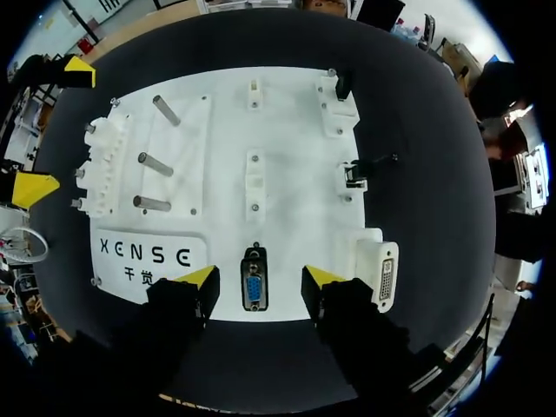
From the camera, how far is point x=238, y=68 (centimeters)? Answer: approx. 16.4cm
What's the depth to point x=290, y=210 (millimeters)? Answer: approx. 146mm
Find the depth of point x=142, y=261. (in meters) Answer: approx. 0.137m
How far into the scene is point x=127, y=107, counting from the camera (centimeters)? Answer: approx. 16.0cm
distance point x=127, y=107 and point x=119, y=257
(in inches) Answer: approx. 7.2in
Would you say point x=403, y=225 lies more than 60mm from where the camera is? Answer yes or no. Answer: yes
